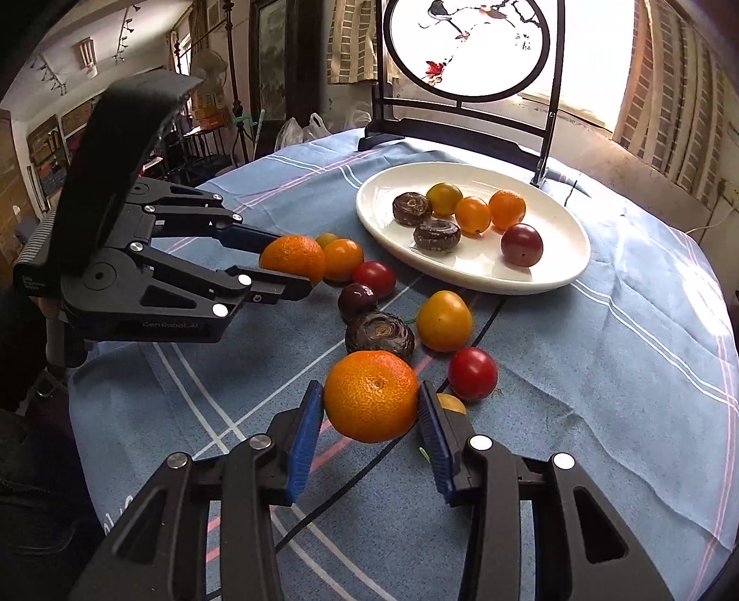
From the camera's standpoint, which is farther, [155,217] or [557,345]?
[557,345]

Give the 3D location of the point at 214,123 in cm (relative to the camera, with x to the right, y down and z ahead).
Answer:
(-145.3, -168.2, 203.2)

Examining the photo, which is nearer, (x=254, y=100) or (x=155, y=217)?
(x=155, y=217)

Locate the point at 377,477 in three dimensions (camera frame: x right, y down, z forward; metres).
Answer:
(0.004, 0.092, 0.130)

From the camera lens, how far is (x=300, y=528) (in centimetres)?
10.6

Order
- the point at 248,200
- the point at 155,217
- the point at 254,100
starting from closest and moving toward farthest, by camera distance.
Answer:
the point at 155,217 → the point at 248,200 → the point at 254,100

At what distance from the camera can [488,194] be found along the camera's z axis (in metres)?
0.341

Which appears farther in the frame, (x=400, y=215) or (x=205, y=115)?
(x=205, y=115)

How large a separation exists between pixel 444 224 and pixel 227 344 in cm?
20.9

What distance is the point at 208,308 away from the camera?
0.111m

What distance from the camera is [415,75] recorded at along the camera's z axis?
0.410m

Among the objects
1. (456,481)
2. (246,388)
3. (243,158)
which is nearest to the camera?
(456,481)

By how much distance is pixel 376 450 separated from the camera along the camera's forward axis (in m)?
0.141

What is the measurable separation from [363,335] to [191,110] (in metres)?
3.622

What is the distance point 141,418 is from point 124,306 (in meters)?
0.115

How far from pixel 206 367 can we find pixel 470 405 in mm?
178

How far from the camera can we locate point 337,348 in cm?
19.0

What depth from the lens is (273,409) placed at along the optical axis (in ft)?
0.508

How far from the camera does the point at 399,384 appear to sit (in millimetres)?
112

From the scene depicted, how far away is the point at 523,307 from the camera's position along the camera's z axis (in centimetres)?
21.3

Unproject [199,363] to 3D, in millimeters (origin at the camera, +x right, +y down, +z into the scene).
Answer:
(-123, 44, 177)

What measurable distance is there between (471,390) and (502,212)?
20.0 centimetres

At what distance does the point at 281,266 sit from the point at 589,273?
307 mm
